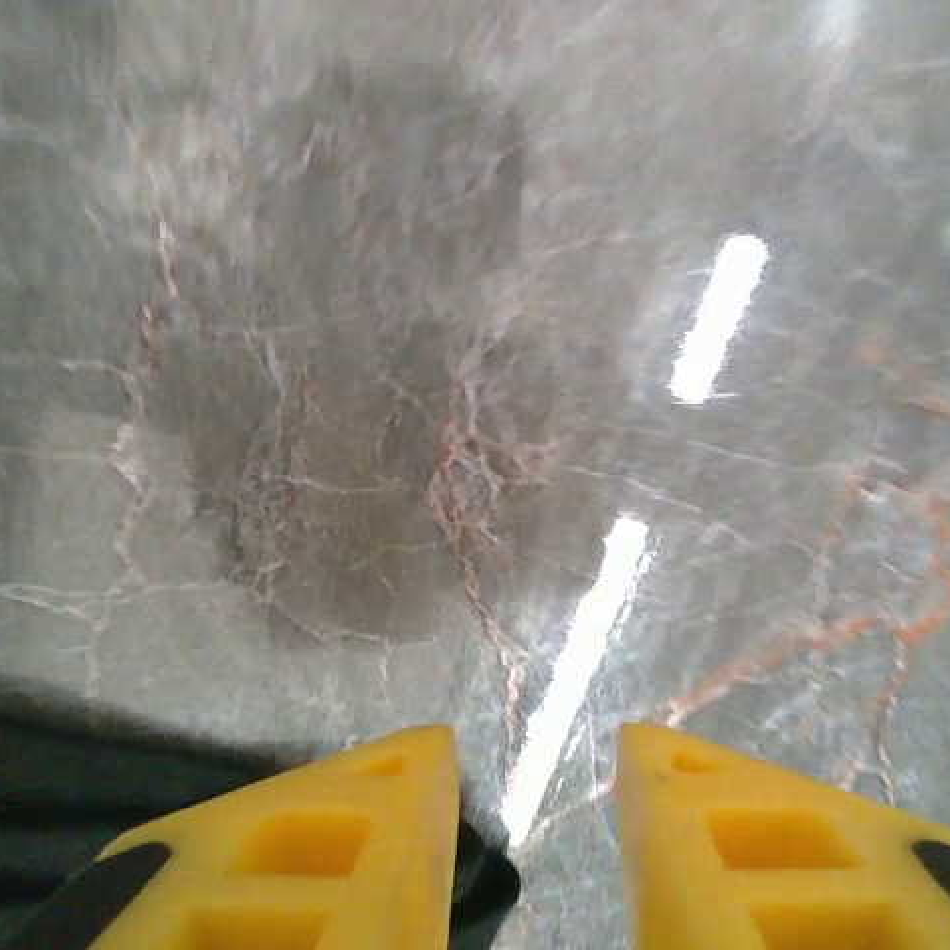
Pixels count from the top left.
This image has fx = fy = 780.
(1) Range to the black t-shirt seen at (14, 794) (centimetres)?
Solution: 10.2 cm
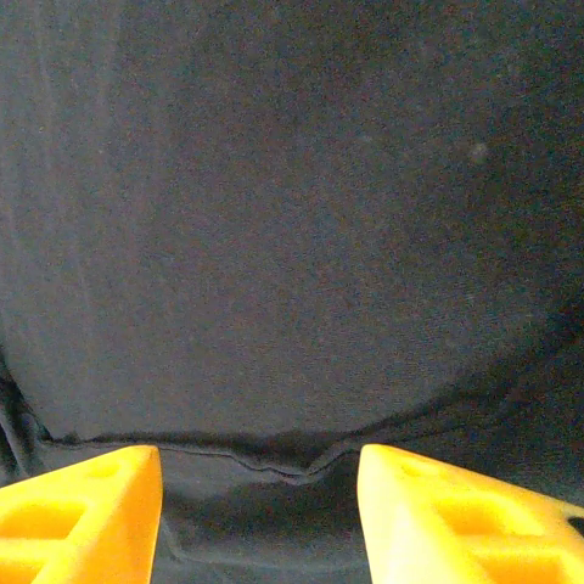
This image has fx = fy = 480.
(2) Range to the black t-shirt seen at (253, 243) (centimetres)?
Solution: 15.5 cm
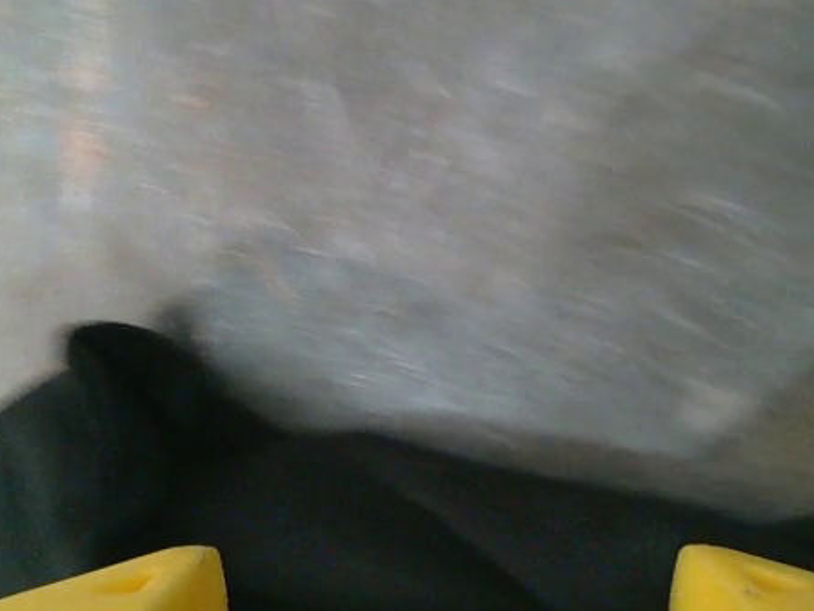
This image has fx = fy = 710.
(3) Range to the black t-shirt seen at (404, 571) (centimetres)?
Solution: 11.9 cm
